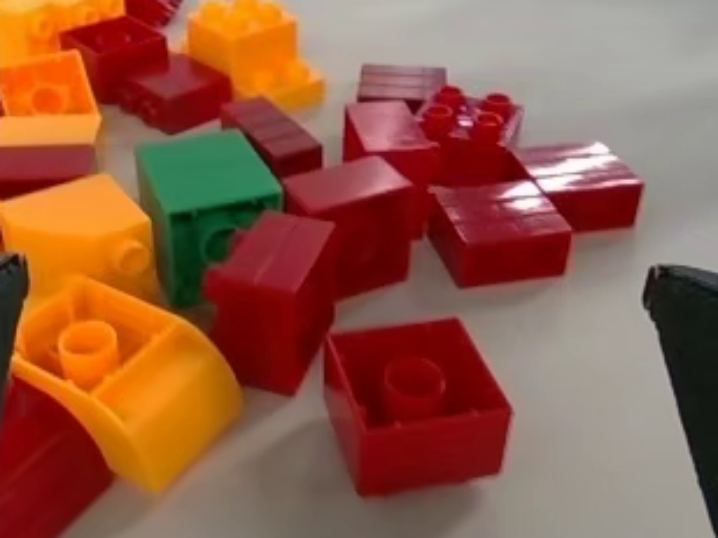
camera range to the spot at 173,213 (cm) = 23
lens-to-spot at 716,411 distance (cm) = 9
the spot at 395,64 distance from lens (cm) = 37
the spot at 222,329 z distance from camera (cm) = 21
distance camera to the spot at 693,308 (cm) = 10
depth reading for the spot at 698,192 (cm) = 30
